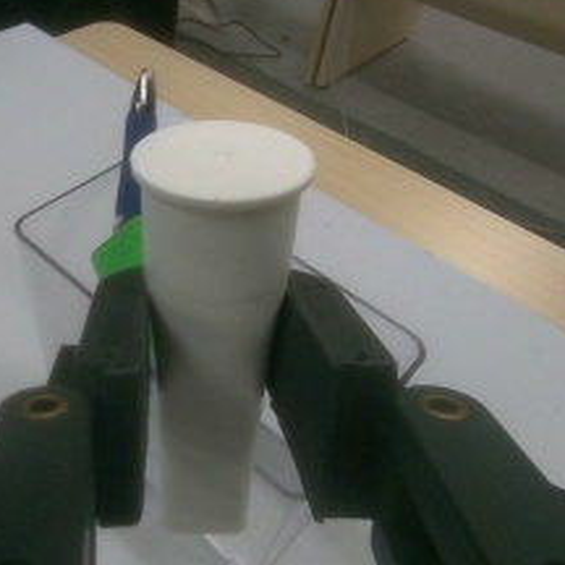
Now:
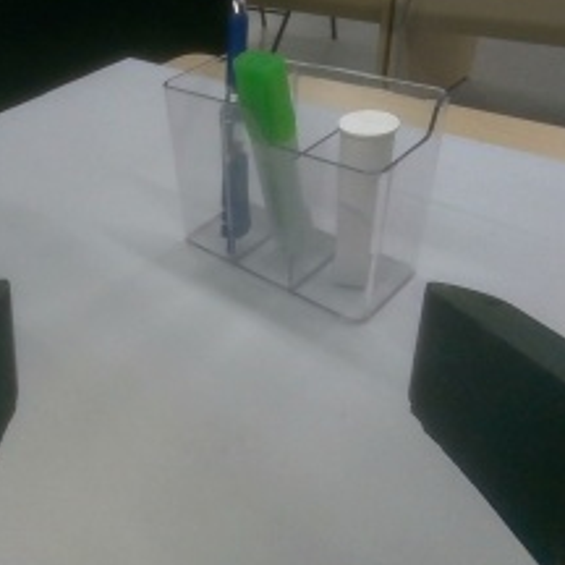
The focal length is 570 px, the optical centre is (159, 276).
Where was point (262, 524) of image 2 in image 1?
out of view
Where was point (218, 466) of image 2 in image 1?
out of view
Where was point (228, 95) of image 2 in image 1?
[118, 229]
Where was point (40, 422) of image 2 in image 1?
out of view
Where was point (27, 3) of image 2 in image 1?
out of view
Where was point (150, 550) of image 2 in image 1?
out of view
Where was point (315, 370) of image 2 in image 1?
out of view
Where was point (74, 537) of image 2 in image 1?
out of view
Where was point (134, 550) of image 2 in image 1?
out of view
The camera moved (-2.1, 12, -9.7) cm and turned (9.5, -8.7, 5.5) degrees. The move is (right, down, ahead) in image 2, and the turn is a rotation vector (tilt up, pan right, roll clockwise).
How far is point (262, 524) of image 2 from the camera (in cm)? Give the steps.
Match in image 1: out of view, so can't triangulate
Estimated depth ≈ 21.2 cm
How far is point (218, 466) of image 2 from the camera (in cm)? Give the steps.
Match in image 1: out of view, so can't triangulate
Estimated depth ≈ 23.2 cm
